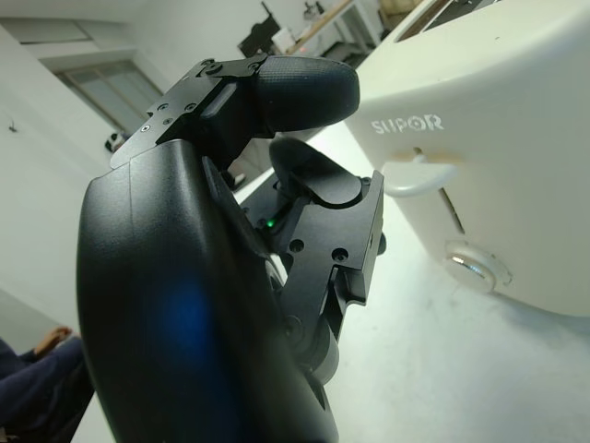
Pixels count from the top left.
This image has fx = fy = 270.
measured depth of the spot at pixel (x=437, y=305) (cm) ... 19.7
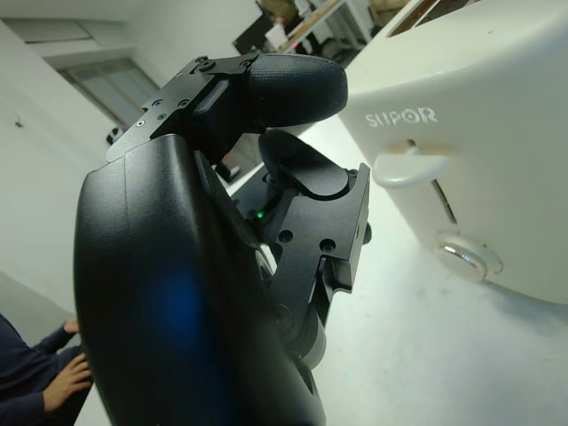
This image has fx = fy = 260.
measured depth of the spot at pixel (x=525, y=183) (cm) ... 10.1
